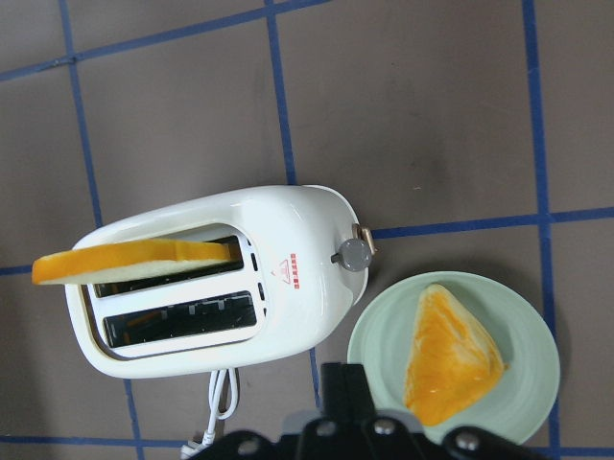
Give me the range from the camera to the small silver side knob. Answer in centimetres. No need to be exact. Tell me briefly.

The range from the camera to the small silver side knob is 32 cm.

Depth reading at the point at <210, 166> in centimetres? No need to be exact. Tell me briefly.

The estimated depth of the point at <210, 166> from the camera is 49 cm.

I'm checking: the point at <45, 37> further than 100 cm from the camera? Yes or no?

no

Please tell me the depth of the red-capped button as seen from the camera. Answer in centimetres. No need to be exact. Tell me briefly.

This photo doesn't show any red-capped button.

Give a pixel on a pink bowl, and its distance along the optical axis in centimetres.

No pink bowl in view, so I can't say.

